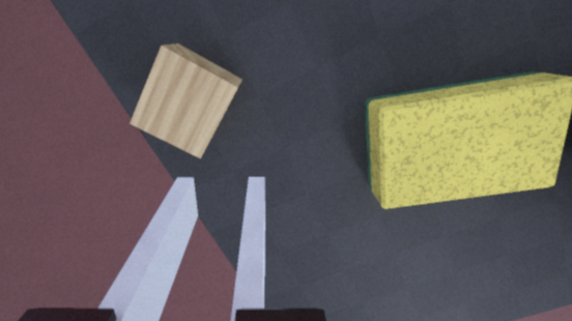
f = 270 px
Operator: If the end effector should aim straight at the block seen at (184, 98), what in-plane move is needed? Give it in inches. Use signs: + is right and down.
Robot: -1.2, -0.8
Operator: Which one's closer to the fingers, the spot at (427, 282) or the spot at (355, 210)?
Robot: spot at (355, 210)
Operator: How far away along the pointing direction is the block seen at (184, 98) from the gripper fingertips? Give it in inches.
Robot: 2.5
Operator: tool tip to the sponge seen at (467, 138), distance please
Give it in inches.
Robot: 5.9
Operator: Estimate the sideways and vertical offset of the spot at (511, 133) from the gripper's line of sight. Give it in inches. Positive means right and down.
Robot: +6.2, +0.0
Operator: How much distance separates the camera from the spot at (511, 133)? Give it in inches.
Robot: 6.3
